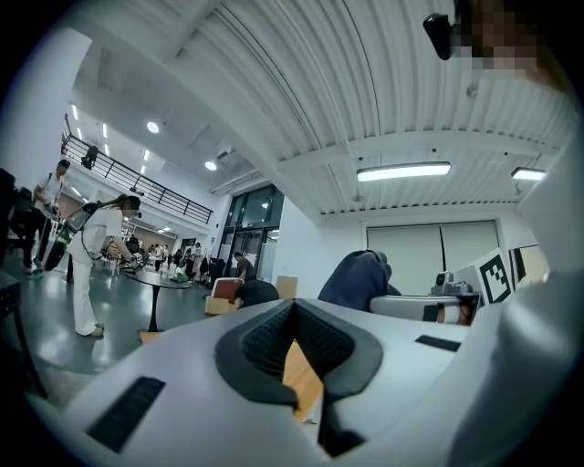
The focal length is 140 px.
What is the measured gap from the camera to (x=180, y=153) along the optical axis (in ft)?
15.296

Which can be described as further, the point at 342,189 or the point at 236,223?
the point at 236,223

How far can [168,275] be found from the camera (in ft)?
4.561

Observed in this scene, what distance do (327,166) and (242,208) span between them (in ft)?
17.041

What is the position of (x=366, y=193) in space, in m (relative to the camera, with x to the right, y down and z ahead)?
(1.435, -0.772, 2.497)

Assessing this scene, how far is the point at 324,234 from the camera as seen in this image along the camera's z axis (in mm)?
3582

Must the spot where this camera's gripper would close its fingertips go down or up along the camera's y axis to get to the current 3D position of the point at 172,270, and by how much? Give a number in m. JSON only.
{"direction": "down", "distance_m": 0.455}

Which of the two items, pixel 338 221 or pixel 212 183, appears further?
pixel 212 183

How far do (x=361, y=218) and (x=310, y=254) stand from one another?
1.589m

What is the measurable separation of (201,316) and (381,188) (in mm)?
4199

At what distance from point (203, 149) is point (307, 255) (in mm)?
6121

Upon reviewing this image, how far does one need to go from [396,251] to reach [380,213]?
97.3 cm

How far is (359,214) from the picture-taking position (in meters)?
3.204

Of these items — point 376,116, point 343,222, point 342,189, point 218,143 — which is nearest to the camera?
point 376,116

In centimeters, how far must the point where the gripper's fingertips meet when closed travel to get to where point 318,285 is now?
340.1

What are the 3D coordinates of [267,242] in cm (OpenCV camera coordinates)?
(-94.1, 34.6, 486.4)

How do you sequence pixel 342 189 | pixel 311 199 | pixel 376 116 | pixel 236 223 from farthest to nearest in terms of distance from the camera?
pixel 236 223, pixel 311 199, pixel 342 189, pixel 376 116

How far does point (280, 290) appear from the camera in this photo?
3.547 m

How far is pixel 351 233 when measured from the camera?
327.0 cm

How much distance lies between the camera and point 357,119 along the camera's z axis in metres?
1.176

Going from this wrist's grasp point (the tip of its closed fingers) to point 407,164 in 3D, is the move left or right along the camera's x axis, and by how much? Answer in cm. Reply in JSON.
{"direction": "right", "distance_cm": 133.2}

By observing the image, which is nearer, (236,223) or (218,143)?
(218,143)

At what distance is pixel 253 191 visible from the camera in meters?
6.313

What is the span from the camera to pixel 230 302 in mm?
2741

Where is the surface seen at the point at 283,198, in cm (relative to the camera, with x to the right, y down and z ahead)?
(-41.5, -132.5, 521.1)

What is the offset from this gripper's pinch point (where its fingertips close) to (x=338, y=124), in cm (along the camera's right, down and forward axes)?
(48.8, -127.6, 116.8)

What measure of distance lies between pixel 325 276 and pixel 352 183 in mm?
2192
